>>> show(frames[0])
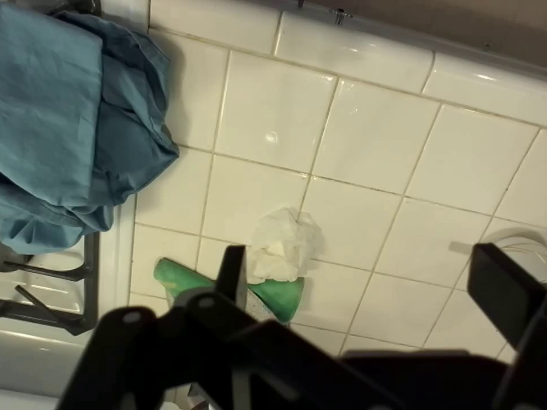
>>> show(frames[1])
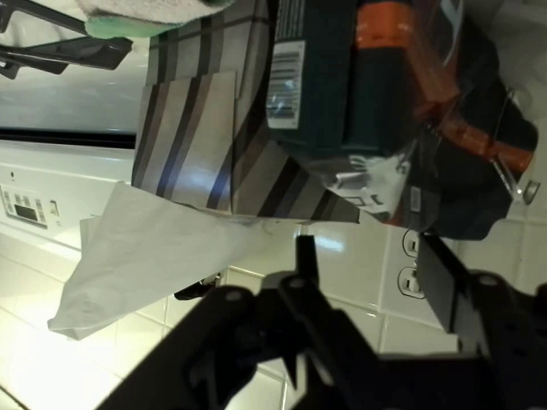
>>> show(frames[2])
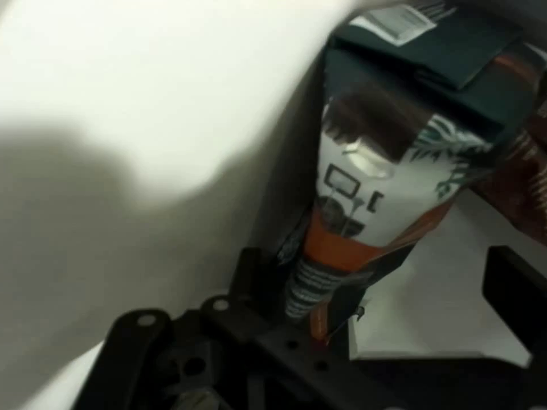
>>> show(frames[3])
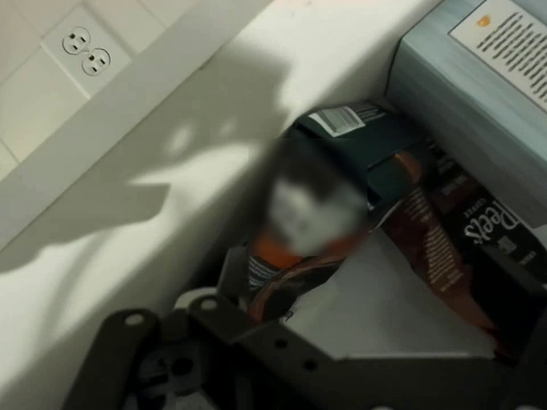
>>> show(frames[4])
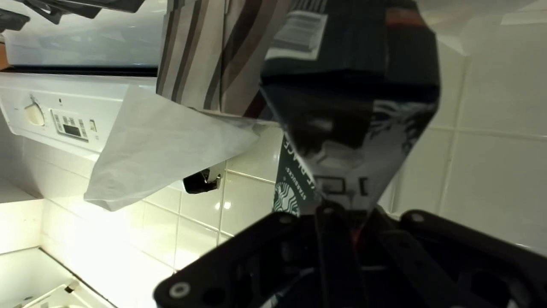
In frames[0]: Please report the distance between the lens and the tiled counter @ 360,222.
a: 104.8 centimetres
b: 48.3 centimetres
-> b
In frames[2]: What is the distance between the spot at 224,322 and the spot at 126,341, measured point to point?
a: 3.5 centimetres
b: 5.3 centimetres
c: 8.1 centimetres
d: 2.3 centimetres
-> d
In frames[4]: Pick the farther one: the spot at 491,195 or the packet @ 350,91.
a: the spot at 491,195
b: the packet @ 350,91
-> a
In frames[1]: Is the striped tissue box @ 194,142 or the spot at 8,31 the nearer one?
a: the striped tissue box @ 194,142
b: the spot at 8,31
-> a
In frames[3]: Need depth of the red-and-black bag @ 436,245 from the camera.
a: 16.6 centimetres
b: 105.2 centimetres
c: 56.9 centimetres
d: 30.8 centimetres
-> d
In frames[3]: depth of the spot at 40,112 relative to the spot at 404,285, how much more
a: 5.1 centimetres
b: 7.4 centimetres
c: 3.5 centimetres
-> b
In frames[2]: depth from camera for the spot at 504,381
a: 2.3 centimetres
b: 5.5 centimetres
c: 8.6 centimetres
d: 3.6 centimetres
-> c
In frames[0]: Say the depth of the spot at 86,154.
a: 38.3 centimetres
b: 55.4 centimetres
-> a
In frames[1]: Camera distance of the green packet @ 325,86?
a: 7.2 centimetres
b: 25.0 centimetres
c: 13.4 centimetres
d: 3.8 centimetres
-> c
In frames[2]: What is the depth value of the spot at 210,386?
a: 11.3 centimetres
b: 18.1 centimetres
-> a
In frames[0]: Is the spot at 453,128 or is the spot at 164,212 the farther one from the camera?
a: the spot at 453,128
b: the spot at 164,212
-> b
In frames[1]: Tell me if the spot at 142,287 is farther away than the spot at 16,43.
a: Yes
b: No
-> b
